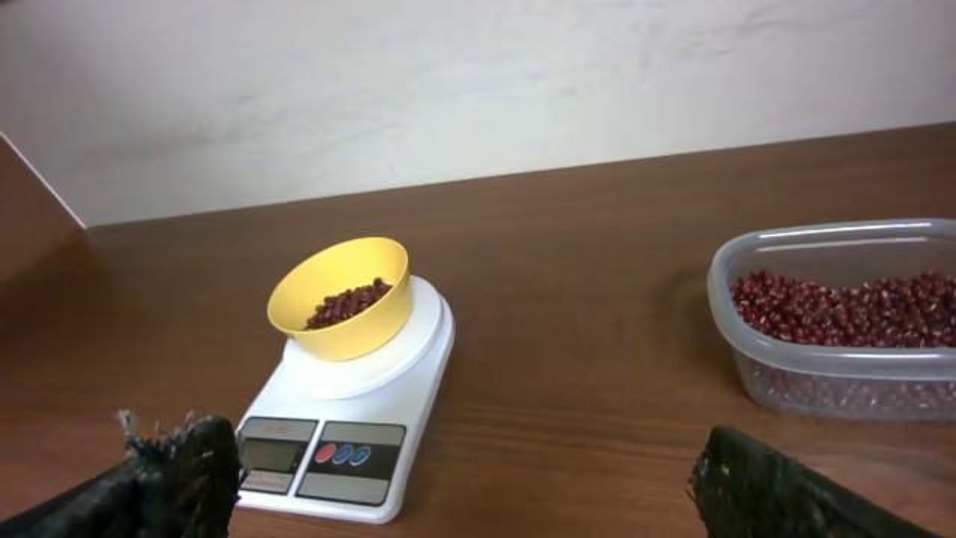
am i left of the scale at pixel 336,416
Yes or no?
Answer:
no
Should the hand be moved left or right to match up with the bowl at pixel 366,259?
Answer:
Left, no doubt.
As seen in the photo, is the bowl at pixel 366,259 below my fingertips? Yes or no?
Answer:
No.
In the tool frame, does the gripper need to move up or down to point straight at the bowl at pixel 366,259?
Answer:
For pointing at the bowl at pixel 366,259, the required vertical shift in the gripper's own frame is down.
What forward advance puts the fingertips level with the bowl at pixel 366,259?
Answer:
0.333 m ahead.
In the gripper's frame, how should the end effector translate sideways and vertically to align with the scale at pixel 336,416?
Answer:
Move the gripper 0.104 m left and 0.179 m down.
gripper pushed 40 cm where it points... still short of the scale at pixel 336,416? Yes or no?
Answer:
no
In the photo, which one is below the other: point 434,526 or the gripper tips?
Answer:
Point 434,526 appears below the gripper tips in the photo.
